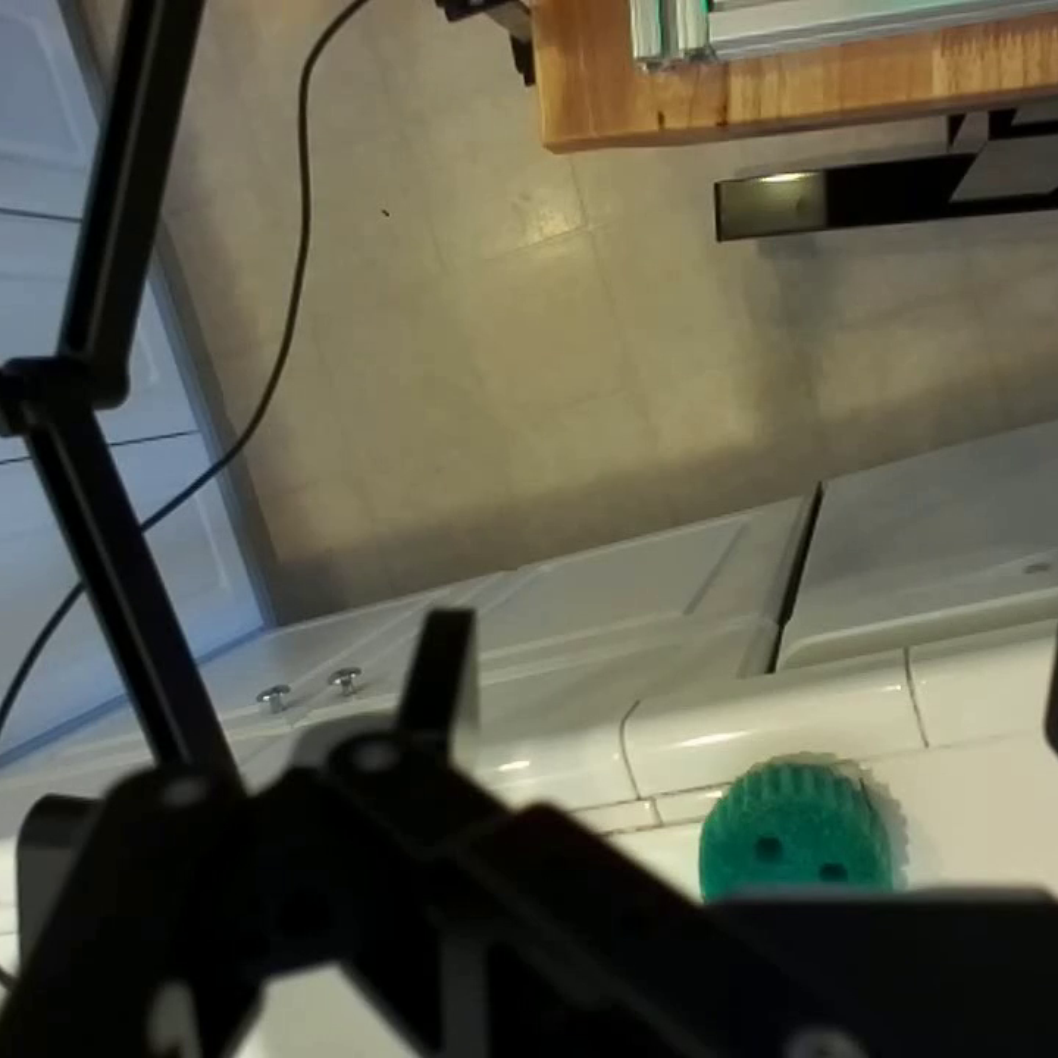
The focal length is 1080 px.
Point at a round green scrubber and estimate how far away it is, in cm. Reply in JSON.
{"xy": [795, 830], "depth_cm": 54.5}
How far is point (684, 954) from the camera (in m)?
0.080
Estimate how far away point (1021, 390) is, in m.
1.396
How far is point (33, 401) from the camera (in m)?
0.439
